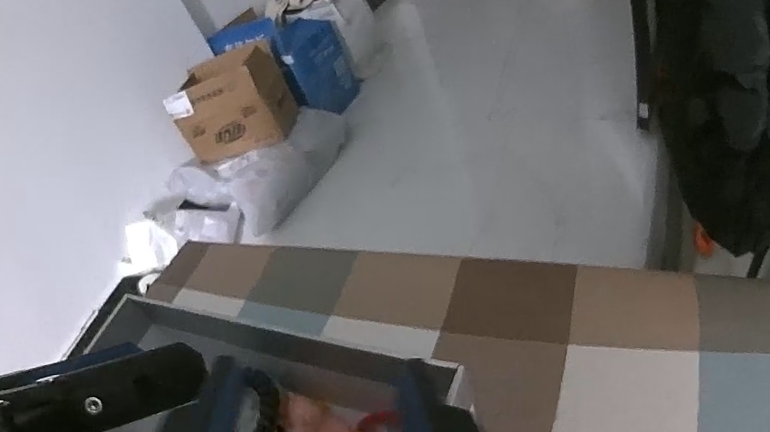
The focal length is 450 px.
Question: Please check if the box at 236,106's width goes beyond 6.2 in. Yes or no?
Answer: yes

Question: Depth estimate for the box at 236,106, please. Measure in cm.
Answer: 101.4 cm

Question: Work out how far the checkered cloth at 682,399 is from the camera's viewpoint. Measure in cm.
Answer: 13.0 cm

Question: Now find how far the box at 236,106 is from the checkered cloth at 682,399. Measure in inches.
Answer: 40.6 in

